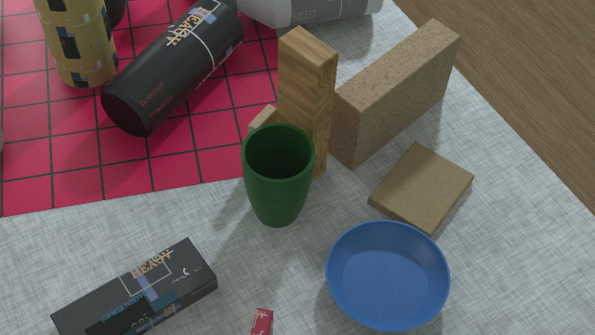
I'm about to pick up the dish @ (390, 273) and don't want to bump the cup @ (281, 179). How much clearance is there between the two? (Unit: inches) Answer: 1.4
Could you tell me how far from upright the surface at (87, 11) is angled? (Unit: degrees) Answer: 0
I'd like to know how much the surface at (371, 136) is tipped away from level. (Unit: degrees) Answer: 90
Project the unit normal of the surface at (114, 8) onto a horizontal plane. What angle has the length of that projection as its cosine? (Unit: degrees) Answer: 6
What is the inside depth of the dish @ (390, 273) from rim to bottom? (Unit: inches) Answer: 0.5
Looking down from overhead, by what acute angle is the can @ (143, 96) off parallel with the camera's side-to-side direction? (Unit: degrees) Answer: 57
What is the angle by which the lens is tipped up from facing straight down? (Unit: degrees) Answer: 36
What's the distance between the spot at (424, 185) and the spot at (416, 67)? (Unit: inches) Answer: 3.6
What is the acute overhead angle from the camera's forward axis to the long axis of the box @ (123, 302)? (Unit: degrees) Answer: 52
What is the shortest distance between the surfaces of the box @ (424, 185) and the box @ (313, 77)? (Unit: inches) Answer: 1.7
